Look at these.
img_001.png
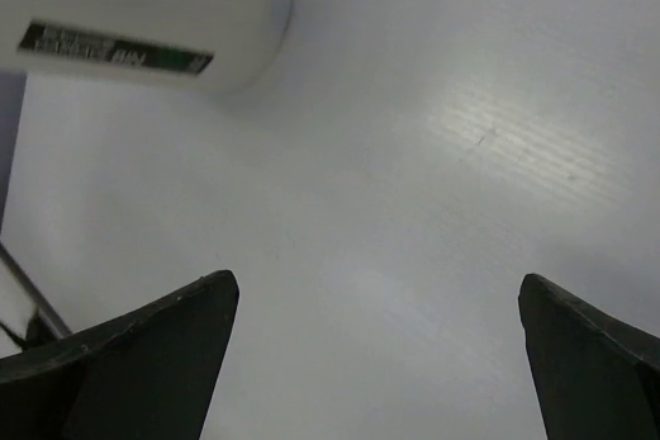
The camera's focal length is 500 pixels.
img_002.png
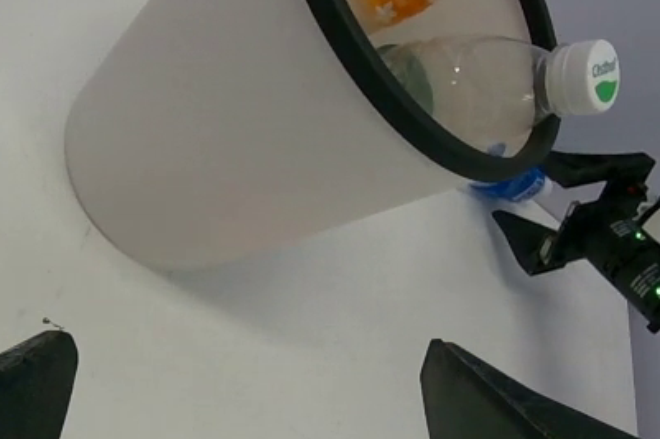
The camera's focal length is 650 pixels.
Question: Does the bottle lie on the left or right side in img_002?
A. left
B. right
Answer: B

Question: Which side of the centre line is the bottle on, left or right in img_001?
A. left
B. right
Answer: A

